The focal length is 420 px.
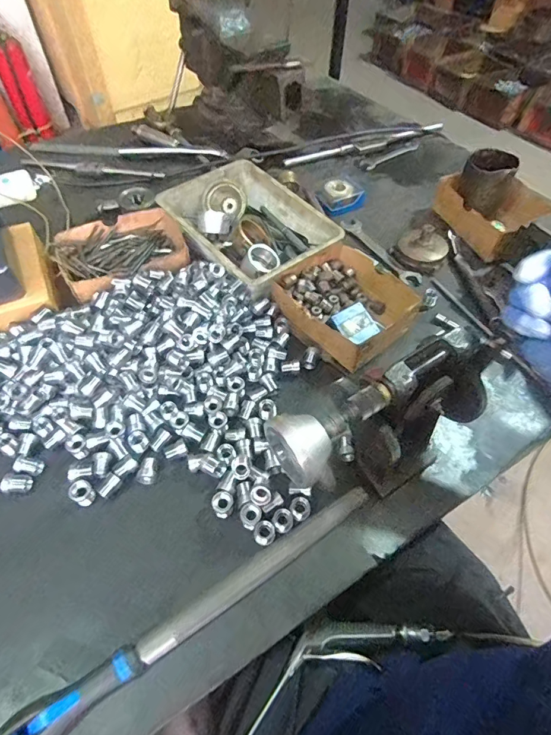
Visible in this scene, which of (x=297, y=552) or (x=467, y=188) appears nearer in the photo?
(x=297, y=552)

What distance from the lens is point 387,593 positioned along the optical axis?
1.615 ft

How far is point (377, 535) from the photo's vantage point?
0.412m

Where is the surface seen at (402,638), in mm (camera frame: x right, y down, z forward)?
(141, 301, 462)

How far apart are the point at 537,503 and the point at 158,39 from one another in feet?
7.155

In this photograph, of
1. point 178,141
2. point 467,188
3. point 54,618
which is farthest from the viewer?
point 178,141

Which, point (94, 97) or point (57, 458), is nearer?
point (57, 458)

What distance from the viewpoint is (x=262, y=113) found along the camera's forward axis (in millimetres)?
880

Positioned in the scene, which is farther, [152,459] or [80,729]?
[152,459]

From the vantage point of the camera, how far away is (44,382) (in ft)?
1.560

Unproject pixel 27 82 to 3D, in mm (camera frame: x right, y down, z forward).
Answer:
(-1084, -1248, 1822)

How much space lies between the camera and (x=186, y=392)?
488mm

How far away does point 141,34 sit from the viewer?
67.19 inches

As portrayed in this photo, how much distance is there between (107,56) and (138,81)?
0.146 metres

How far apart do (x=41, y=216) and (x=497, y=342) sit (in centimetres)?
72.6

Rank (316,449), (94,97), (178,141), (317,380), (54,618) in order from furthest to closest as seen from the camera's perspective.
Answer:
(94,97) → (178,141) → (317,380) → (54,618) → (316,449)

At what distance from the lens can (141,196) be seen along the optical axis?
0.705m

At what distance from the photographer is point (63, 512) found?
43.0 cm

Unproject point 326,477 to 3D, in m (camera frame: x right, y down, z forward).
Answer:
(0.054, 0.114, 0.435)

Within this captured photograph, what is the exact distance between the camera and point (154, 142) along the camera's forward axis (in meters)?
0.835

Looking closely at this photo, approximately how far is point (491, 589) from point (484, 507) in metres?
0.554

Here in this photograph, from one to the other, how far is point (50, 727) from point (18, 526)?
178 millimetres

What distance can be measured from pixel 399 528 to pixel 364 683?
0.548 feet
